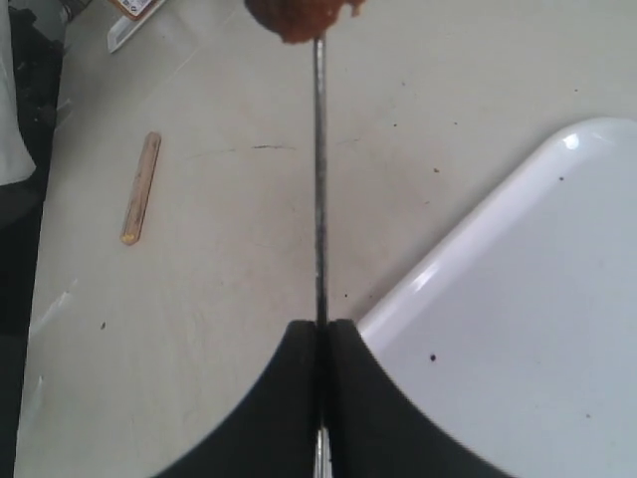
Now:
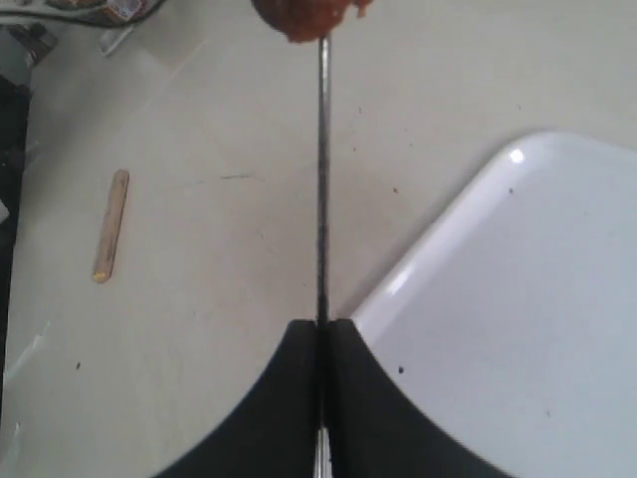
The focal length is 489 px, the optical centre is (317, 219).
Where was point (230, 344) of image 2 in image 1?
[255, 315]
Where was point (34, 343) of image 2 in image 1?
[60, 299]
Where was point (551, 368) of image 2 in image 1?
[596, 369]
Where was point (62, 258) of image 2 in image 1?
[90, 217]
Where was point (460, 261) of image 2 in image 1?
[502, 249]
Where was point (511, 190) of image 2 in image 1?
[561, 179]
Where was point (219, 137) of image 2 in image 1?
[252, 105]
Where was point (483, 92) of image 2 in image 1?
[537, 71]
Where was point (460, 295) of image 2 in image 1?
[500, 285]
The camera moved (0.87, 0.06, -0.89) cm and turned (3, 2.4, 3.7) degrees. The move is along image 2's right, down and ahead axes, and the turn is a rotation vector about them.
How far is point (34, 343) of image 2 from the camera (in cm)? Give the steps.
Match in image 1: (60, 299)
Lens distortion: small
Without the rotation = (60, 299) rotated by (-3, -2.4, -3.7) degrees = (37, 345)
Shift in x = 37 - 34 = 3 px, too small to triangulate
Depth ~ 52.4 cm
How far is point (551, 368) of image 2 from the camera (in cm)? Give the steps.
Match in image 1: (596, 369)
Lens distortion: small
Without the rotation = (596, 369) rotated by (-3, -2.4, -3.7) degrees = (584, 376)
Shift in x = 584 - 551 = 33 px
Pixels from centre = 584 - 317 = 267 px
Depth = (focal length * move right - pixels from centre * move ahead) / shift = (489 * 0.87 - 267 * (-0.89)) / 33 = (425.43 - (-237.63)) / 33 = 663.06 / 33 = 20.1 cm
